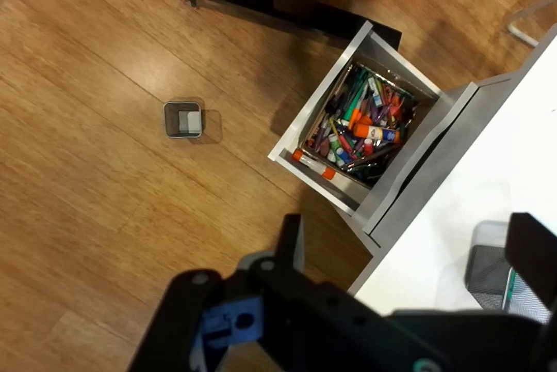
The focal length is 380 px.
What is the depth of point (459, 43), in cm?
122.1
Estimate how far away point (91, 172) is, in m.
1.117
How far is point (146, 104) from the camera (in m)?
1.111
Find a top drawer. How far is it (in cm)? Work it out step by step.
Position in the image: (347, 194)
Edge pixels: (320, 192), (412, 66)
Span in pixels = √((412 - 320)² + (192 - 66)²) = 156 px
Physical span ≈ 31.1 cm
Distance = focal length × physical span / span in pixels = 380 × 31.1 / 156 = 75.8 cm
